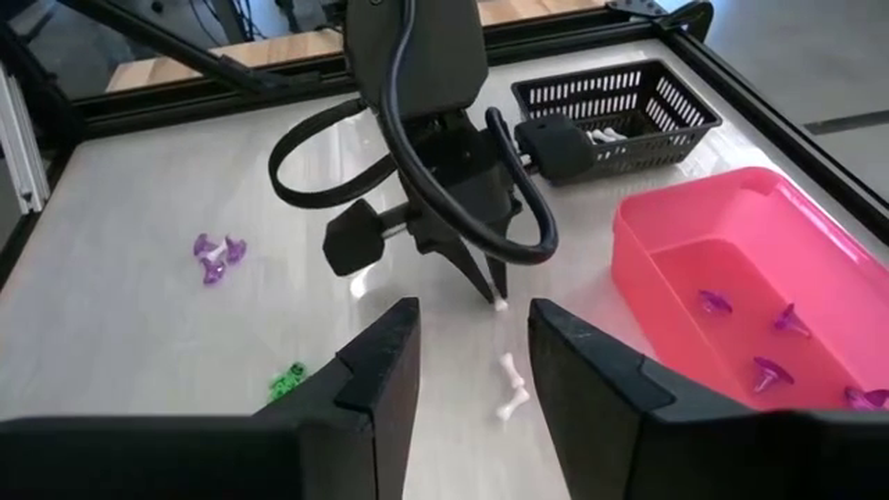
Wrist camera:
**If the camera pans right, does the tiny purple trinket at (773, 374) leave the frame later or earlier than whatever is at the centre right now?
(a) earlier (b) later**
(b) later

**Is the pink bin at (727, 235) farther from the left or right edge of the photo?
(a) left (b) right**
(a) left

